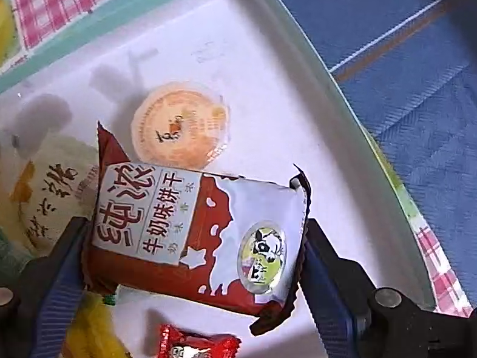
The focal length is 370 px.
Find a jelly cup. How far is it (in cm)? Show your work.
Position in the image: (180, 125)
Opposite edges: (133, 116), (227, 133)
Size in the image = √((227 - 133)² + (133 - 116)²) = 96 px
Real size ≈ 4.9 cm
Distance = focal length · real size / size in the image = 370 · 4.9 / 96 = 18.9 cm
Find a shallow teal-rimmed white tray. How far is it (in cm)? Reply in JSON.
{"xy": [280, 13], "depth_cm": 21.0}
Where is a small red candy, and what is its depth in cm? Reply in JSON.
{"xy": [196, 354], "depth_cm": 16.5}
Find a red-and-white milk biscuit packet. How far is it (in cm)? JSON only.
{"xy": [195, 231], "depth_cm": 10.8}
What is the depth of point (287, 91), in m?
0.216
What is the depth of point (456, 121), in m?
0.184
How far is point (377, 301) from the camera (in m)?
0.072
